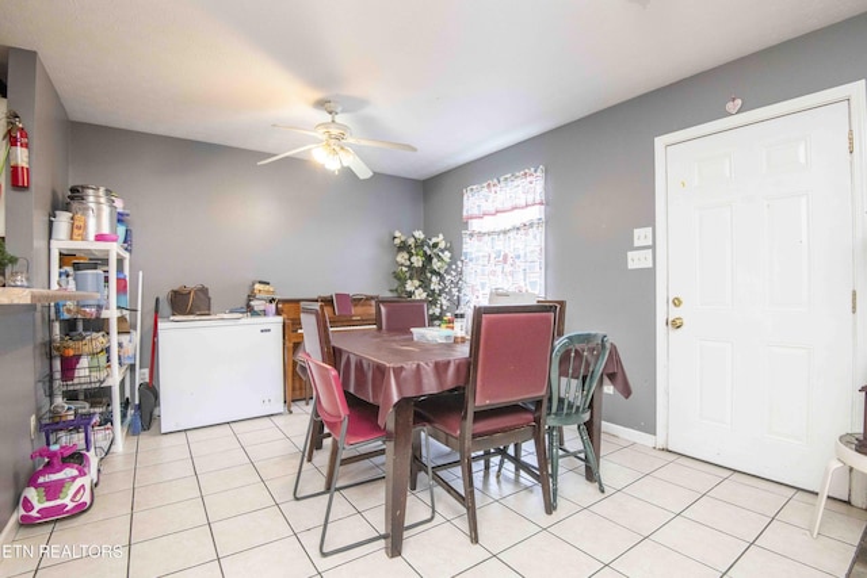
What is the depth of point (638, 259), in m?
3.082
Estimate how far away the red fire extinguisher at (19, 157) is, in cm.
228.1
